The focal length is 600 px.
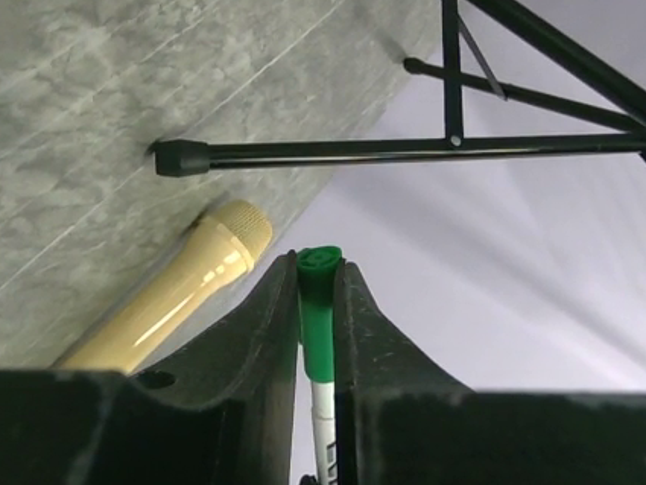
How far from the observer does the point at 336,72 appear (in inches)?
18.15

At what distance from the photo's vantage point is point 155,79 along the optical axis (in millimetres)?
249

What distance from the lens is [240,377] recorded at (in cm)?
8.0

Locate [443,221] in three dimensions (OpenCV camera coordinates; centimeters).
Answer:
(15.7, -2.8, 77.3)

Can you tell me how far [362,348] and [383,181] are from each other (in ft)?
2.296

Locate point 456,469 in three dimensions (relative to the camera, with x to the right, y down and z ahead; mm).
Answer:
(7, 12, 33)

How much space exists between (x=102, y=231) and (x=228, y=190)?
5.49 inches

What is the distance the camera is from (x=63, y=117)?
8.44 inches

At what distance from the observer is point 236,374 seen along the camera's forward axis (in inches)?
3.20

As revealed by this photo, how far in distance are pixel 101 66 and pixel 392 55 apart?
0.418 meters

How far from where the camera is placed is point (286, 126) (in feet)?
1.471

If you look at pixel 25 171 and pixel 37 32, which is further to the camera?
pixel 25 171

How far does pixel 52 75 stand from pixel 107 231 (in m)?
0.125

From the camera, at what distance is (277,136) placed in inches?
17.36

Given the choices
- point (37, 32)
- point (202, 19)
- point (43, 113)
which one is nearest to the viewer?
point (37, 32)

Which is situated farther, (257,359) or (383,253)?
(383,253)

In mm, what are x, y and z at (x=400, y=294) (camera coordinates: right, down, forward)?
(99, 65, 763)

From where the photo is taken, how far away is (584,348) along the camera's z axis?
748mm

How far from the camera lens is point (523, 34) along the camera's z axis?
1.275 feet

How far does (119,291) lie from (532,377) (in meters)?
0.553

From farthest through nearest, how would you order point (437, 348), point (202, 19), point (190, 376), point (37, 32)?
point (437, 348) > point (202, 19) > point (37, 32) > point (190, 376)

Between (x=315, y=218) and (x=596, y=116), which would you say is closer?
(x=596, y=116)

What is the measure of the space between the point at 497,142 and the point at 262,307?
262 mm
